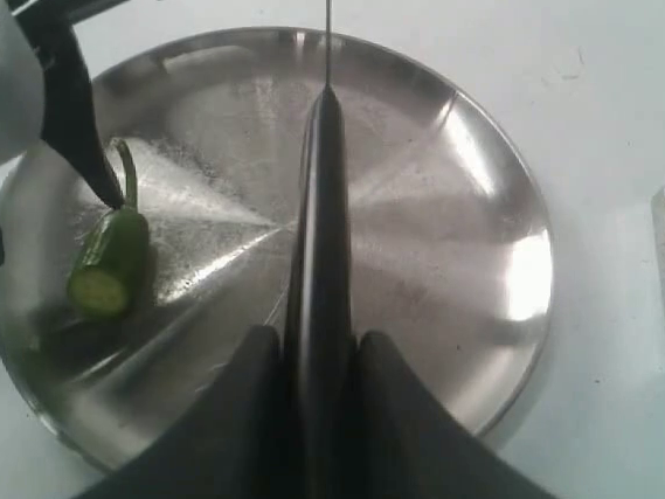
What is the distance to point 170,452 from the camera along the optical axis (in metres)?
0.072

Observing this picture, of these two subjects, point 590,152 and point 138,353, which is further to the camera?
point 590,152

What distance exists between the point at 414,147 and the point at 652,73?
176 millimetres

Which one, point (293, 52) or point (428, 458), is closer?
point (428, 458)

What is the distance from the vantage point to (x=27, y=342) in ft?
0.779

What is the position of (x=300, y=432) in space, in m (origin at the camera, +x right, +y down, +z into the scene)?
(-0.005, 0.032, 0.101)

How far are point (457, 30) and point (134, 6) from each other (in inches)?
8.30

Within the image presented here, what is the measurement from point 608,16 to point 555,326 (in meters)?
0.250

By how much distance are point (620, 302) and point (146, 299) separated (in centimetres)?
21.9

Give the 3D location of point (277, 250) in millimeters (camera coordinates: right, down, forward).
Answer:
(-26, 1, 276)

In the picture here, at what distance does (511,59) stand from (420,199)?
0.446ft

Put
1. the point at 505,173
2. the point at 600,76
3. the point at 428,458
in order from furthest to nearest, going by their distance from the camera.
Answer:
the point at 600,76
the point at 505,173
the point at 428,458

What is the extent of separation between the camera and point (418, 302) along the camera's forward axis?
267mm

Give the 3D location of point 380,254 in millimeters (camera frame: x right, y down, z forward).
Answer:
(23, 2, 279)

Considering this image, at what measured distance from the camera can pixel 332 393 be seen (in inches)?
4.11

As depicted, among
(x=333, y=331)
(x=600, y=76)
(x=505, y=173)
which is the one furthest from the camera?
(x=600, y=76)

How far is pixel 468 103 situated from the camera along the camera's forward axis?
0.319 m

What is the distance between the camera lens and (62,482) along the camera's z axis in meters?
0.218

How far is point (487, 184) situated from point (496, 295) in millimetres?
64

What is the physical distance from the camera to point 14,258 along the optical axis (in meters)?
0.254

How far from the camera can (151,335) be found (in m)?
0.248

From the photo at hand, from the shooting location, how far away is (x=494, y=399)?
24.5 cm

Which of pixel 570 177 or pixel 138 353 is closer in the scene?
pixel 138 353
